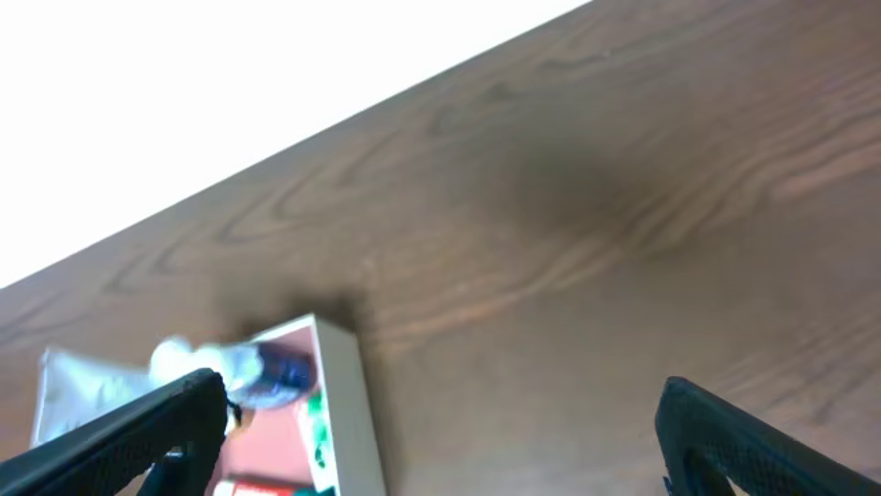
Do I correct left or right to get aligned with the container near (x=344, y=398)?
left

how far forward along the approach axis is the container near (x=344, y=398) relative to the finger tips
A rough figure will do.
25 centimeters

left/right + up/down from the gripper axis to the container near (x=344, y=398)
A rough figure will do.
9 centimeters to the left / 23 centimeters down

